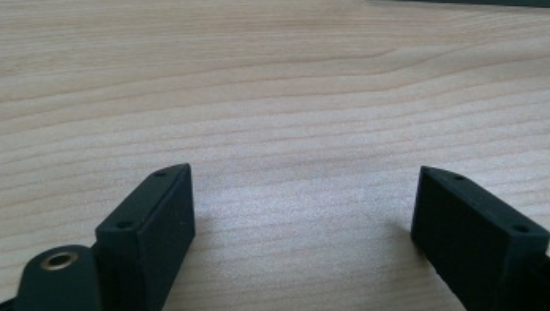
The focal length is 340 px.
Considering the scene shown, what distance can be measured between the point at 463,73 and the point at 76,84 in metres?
0.16

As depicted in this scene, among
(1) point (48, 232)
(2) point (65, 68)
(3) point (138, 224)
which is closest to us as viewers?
(3) point (138, 224)

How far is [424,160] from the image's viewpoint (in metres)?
0.13

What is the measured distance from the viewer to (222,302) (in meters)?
0.10

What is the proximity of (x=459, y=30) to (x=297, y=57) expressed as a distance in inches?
3.01

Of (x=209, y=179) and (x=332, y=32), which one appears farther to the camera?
(x=332, y=32)

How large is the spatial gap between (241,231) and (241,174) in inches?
0.82

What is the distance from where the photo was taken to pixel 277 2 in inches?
6.55

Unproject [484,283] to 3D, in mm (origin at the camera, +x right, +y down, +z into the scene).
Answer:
(43, 26, 69)

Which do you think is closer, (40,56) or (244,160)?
(244,160)

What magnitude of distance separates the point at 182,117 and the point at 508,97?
0.13 metres

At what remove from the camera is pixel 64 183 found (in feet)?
0.39

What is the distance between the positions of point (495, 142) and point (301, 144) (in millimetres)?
74

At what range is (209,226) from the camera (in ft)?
0.37

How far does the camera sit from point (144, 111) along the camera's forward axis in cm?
13.4

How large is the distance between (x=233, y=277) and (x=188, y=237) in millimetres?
22

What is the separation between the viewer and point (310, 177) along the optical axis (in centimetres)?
12.1

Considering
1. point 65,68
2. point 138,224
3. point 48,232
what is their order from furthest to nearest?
point 65,68
point 48,232
point 138,224

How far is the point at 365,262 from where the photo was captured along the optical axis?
107mm

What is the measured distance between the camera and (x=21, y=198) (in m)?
0.12

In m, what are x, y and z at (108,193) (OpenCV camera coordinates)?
(-0.057, 0.013, 0.117)

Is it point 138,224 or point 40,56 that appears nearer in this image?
point 138,224

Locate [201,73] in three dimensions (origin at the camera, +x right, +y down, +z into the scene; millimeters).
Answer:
(-31, -34, 144)
